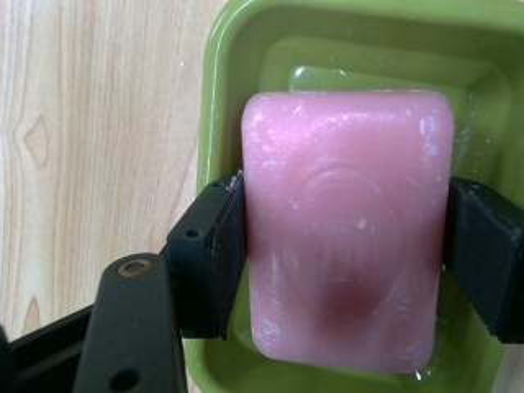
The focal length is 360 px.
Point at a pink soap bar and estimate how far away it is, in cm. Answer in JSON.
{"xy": [347, 151], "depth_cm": 7.4}
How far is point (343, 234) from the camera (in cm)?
7.7
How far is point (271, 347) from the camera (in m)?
0.087
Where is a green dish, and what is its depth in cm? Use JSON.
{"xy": [495, 53], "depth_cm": 9.0}
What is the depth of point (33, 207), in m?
0.152
